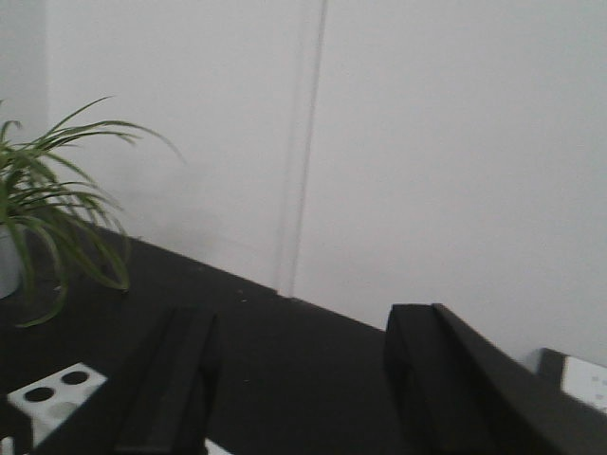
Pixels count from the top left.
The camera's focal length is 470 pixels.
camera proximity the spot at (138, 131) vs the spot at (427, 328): The spot at (427, 328)
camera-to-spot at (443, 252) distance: 73.5 centimetres
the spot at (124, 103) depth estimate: 102.7 centimetres
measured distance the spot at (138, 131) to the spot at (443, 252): 68.3 centimetres
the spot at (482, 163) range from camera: 68.8 centimetres
